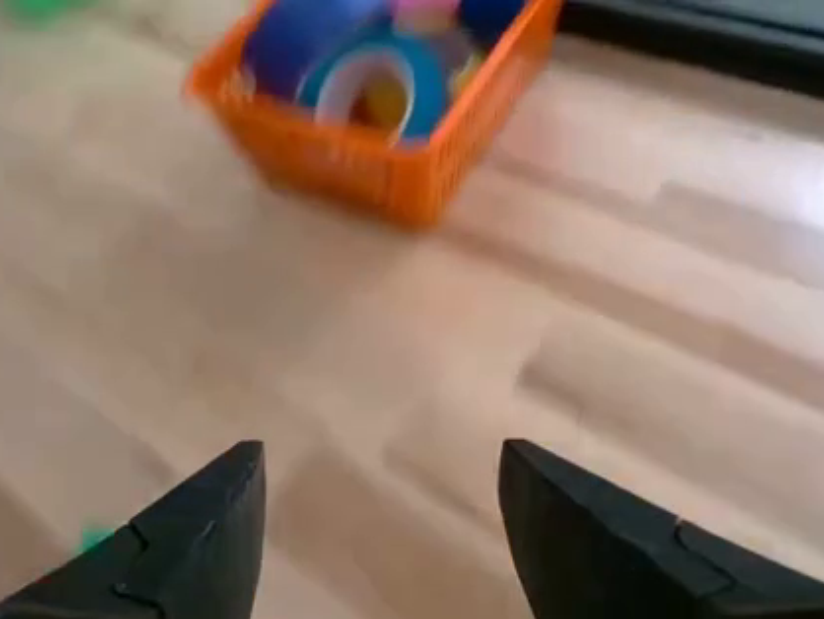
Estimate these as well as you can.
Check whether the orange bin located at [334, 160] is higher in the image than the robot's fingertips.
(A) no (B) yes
B

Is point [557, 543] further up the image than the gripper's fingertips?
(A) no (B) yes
A

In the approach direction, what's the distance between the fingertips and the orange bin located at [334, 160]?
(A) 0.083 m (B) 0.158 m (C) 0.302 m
B

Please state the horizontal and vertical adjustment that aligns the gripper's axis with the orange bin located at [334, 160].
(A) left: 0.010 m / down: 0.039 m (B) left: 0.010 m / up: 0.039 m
B

